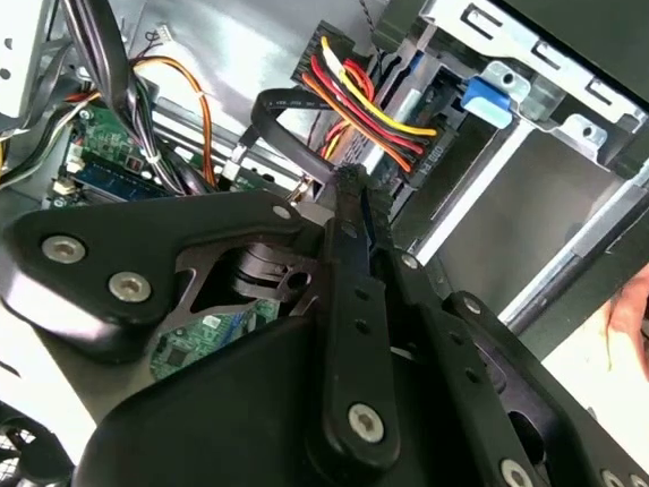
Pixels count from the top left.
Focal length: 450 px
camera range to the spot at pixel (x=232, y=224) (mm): 99
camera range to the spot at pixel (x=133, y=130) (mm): 228
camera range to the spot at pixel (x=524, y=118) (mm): 154
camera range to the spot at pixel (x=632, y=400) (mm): 385
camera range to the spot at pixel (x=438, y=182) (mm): 169
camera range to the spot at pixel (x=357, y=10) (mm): 272
